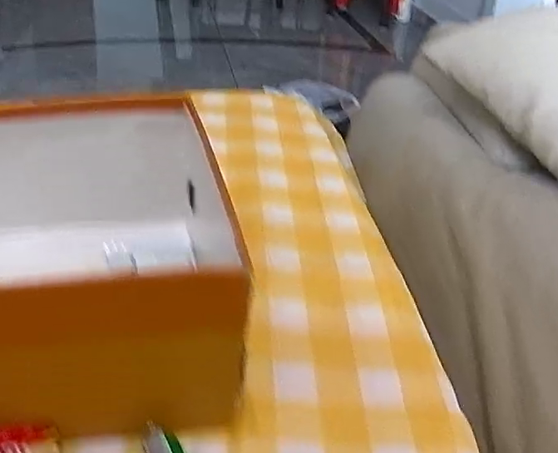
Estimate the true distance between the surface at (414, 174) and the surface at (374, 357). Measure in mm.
426 millimeters
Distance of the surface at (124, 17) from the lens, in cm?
259.1 centimeters
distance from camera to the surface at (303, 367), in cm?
39.0 centimeters
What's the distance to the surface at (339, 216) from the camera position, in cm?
54.7 centimeters
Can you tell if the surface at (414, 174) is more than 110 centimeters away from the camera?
nope
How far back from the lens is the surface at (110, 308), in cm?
27.3 centimeters
